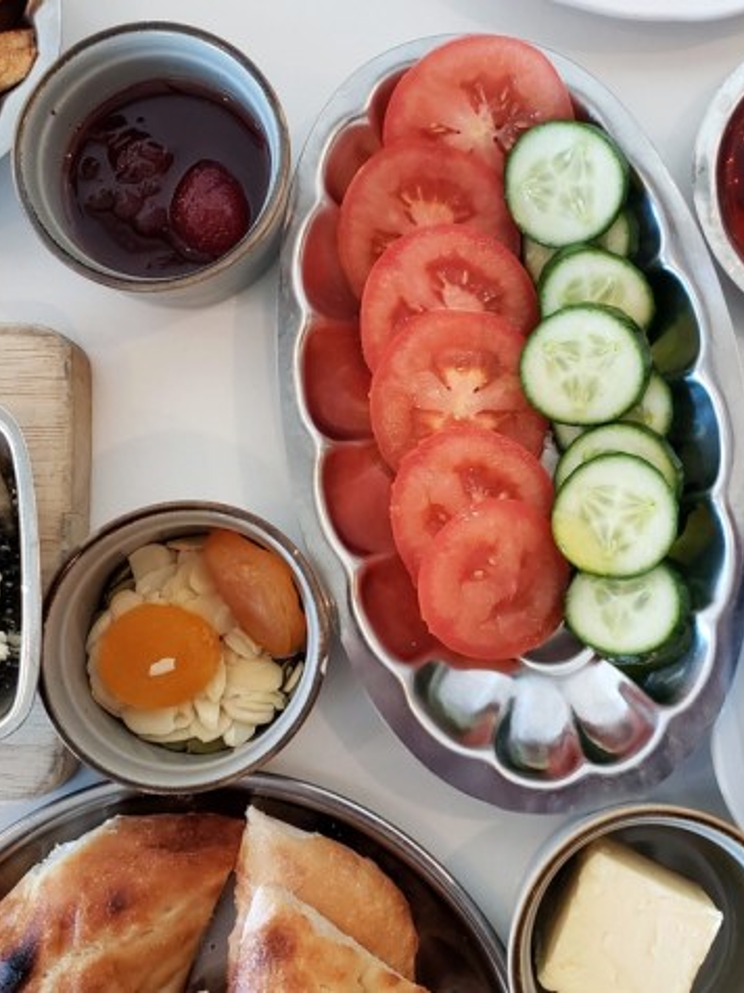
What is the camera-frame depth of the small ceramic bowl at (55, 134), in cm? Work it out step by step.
Edges: (154, 21), (154, 303)
True size parallel to the image plane ≈ 9.2 cm
Size in the image = 303 - 21 = 282 px
Focal length ≈ 1340 px
Depth = focal length × true size / size in the image = 1340 × 9.2 / 282 = 43.7 cm
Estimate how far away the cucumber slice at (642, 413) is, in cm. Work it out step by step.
Edges: (558, 447), (671, 389)
True size parallel to the image plane ≈ 4.1 cm
Size in the image = √((671 - 558)² + (447 - 389)²) = 127 px
Depth = focal length × true size / size in the image = 1340 × 4.1 / 127 = 43.3 cm
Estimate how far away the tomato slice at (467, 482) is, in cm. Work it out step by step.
Edges: (391, 529), (546, 470)
True size parallel to the image plane ≈ 5.1 cm
Size in the image = √((546 - 391)² + (529 - 470)²) = 166 px
Depth = focal length × true size / size in the image = 1340 × 5.1 / 166 = 41.2 cm
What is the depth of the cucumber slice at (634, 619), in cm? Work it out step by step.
Edges: (565, 611), (688, 611)
True size parallel to the image plane ≈ 3.8 cm
Size in the image = 688 - 565 = 123 px
Depth = focal length × true size / size in the image = 1340 × 3.8 / 123 = 41.4 cm
